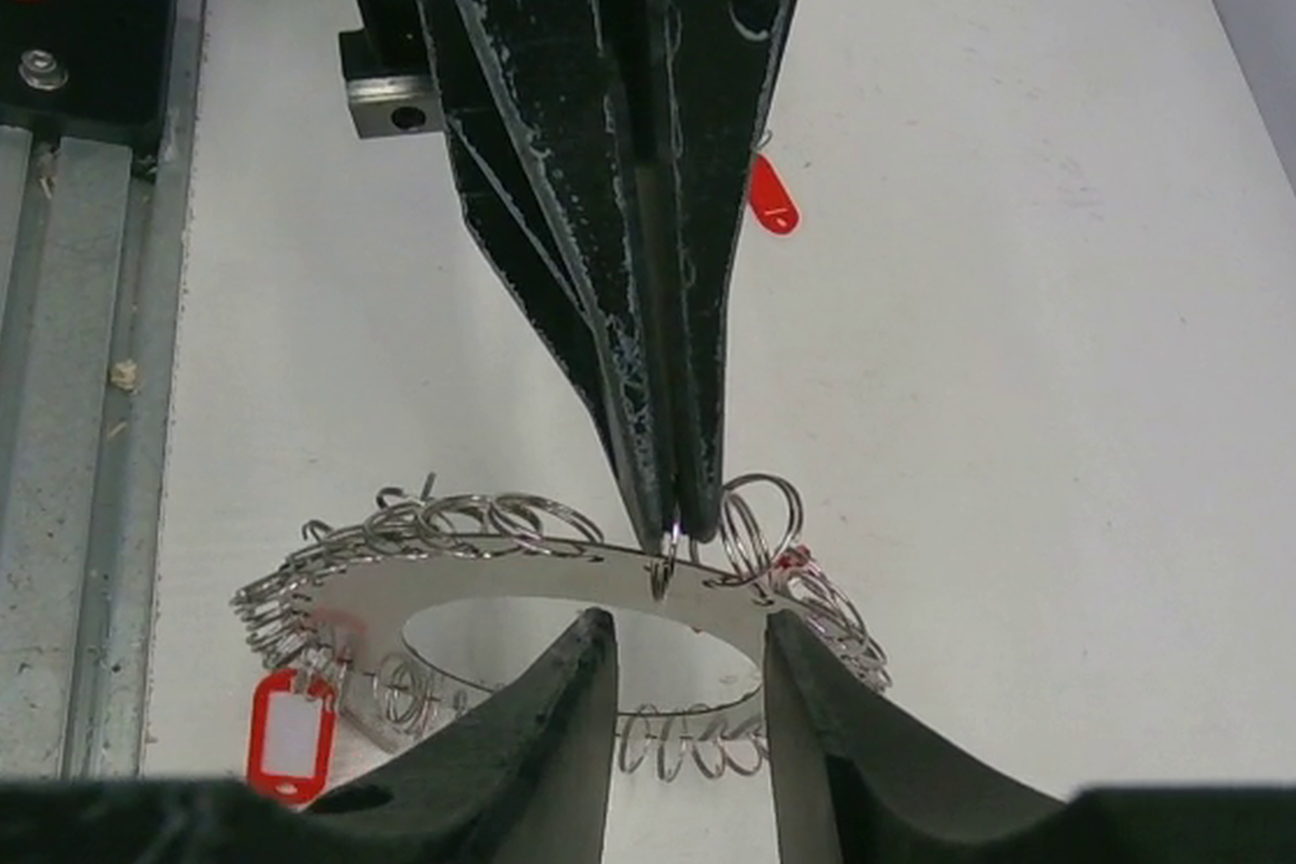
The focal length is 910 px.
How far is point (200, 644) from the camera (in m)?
0.273
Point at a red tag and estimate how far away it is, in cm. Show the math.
Position in the image: (291, 737)
Edges: (252, 733), (331, 741)
Size in pixels = √((331 − 252)² + (741 − 733)²) = 79 px
Physical size ≈ 2.2 cm
Depth = focal length × physical size / size in pixels = 910 × 2.2 / 79 = 25.3 cm
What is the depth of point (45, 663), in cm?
25.8
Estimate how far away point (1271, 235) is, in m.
0.612
